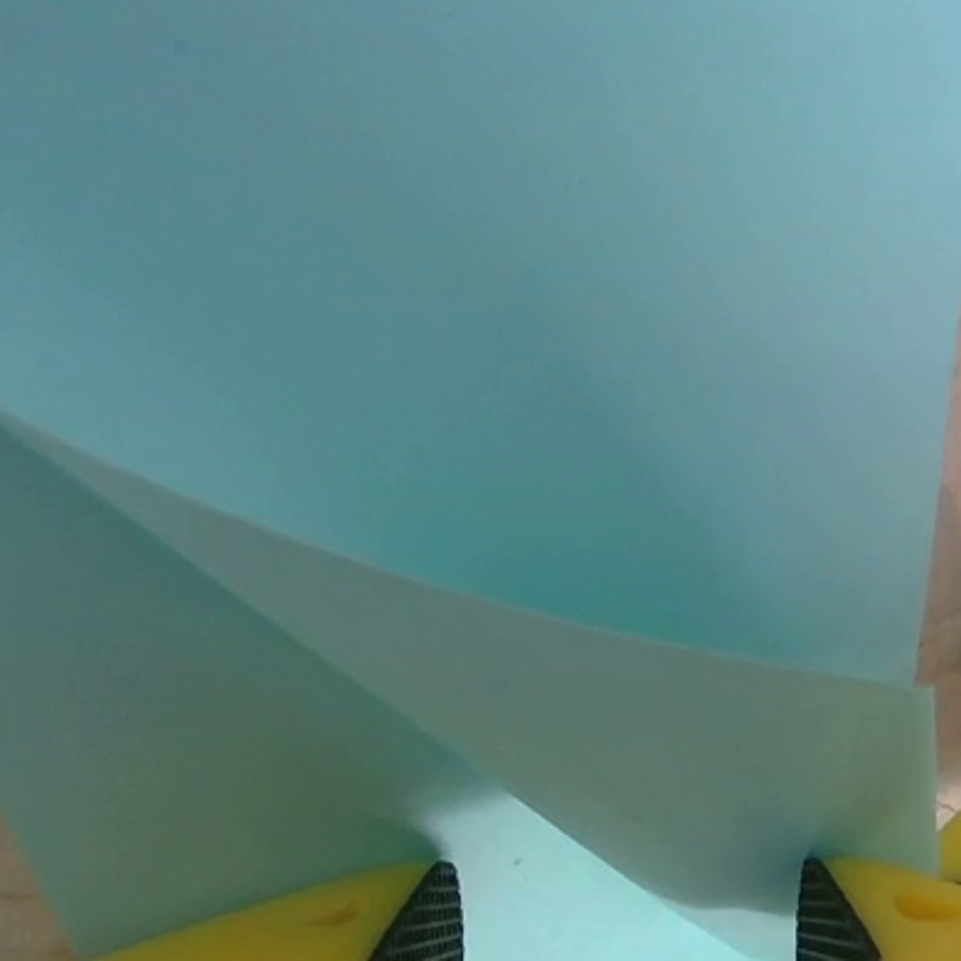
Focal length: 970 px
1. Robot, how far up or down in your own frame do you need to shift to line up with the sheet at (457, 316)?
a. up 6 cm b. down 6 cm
a
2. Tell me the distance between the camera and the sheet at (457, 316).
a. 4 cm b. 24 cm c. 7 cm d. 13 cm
c
